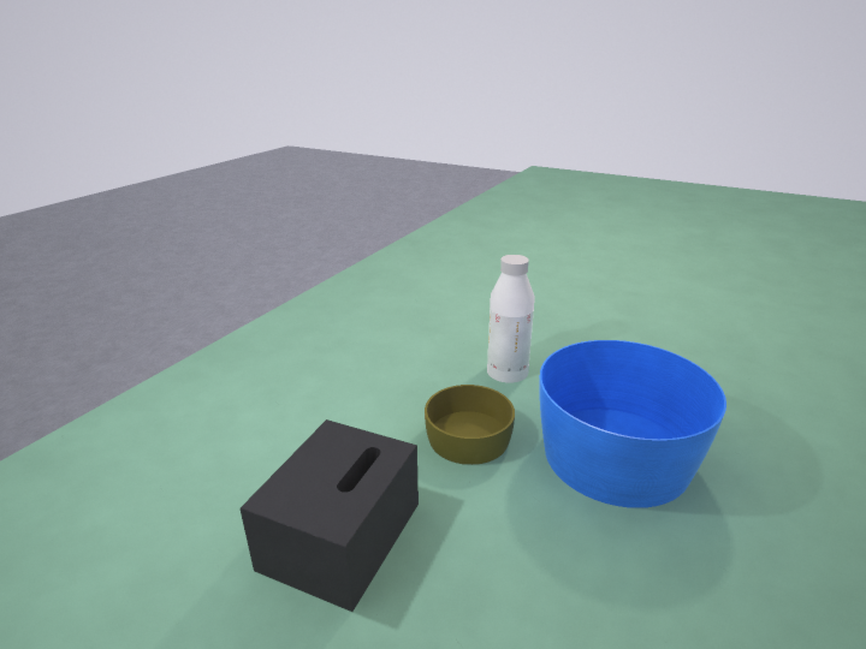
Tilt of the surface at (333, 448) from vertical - 90 degrees
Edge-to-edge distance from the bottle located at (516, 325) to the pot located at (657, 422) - 0.071 meters
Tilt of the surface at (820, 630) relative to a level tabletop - 0 degrees
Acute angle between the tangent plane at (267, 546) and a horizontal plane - 90 degrees
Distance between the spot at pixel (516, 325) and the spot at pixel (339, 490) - 0.287 meters
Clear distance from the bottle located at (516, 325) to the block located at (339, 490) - 0.214 meters
